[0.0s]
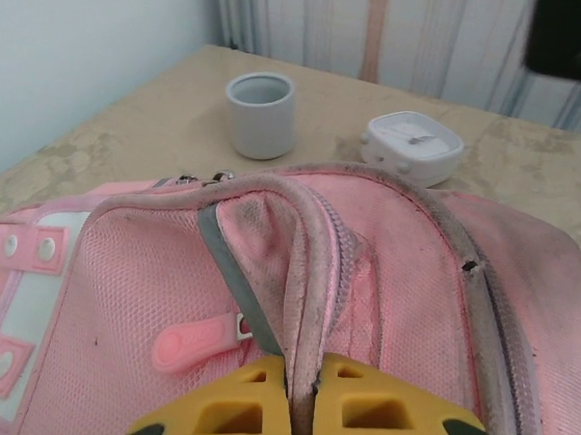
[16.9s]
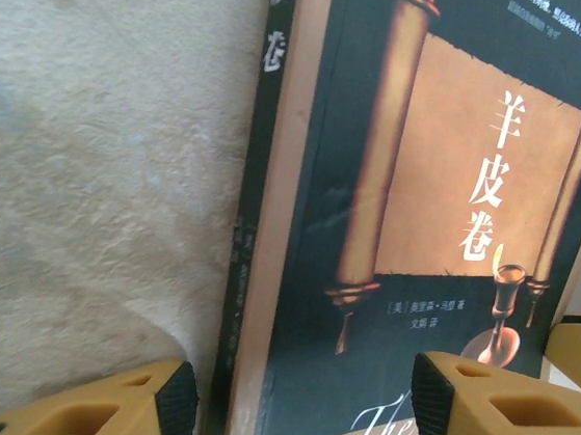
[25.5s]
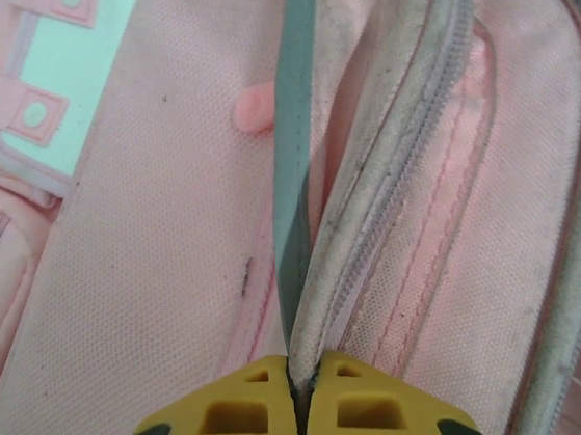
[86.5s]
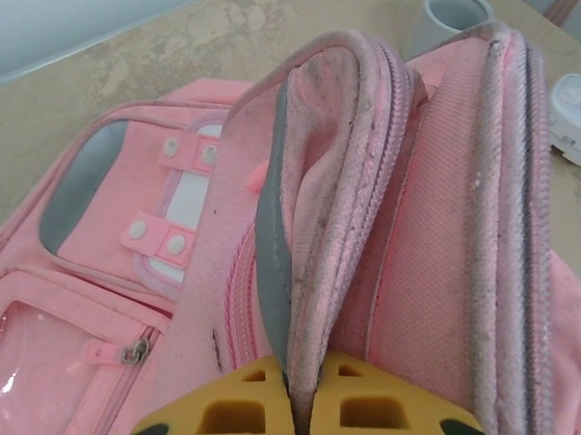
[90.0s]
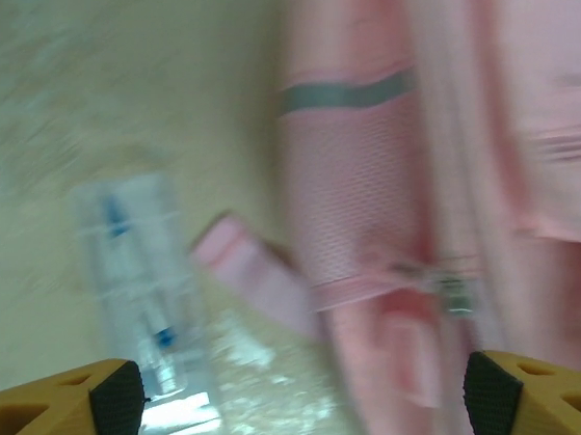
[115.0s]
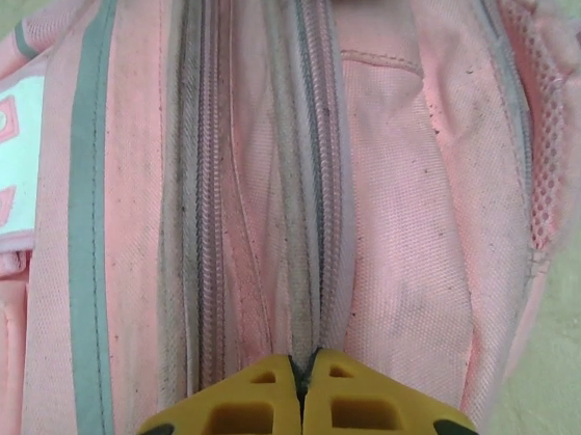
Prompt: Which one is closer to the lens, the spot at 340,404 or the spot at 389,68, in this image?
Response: spot at 340,404

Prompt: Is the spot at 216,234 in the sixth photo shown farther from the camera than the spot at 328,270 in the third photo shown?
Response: Yep.

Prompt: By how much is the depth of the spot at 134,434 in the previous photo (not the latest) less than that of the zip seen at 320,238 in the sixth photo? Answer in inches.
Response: 1.2

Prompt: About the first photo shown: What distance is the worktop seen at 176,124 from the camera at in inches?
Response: 21.0

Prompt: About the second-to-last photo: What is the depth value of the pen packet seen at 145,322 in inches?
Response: 7.2

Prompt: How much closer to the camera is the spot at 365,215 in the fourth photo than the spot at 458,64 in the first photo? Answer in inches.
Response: 20.5

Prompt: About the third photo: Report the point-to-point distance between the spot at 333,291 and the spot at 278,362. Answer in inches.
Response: 0.8

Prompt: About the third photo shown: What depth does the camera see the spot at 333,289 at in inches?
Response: 3.3

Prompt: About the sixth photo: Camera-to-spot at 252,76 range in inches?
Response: 5.3

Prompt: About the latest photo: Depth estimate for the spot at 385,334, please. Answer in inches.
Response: 4.7

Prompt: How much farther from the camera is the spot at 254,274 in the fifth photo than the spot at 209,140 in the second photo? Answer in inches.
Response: 4.2

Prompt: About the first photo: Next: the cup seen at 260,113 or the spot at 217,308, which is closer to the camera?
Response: spot at 217,308

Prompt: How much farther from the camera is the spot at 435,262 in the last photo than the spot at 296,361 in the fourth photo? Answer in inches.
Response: 2.0

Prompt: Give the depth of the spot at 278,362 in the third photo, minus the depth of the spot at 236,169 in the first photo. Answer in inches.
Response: -14.9

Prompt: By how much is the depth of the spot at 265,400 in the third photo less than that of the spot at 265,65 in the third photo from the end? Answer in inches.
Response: 15.4

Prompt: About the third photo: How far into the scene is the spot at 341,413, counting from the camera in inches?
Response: 2.7

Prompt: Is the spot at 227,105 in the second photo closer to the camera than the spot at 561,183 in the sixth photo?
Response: Yep.

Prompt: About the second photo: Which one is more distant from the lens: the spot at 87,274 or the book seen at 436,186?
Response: book seen at 436,186

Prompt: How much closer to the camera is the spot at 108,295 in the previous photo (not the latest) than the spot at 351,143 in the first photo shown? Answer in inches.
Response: 12.6

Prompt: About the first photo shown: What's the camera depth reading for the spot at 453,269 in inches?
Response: 4.5

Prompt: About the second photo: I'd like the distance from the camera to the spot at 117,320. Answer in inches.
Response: 3.3

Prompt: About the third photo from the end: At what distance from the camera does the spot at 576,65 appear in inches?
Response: 20.5

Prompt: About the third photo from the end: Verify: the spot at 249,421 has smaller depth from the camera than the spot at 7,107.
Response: Yep.

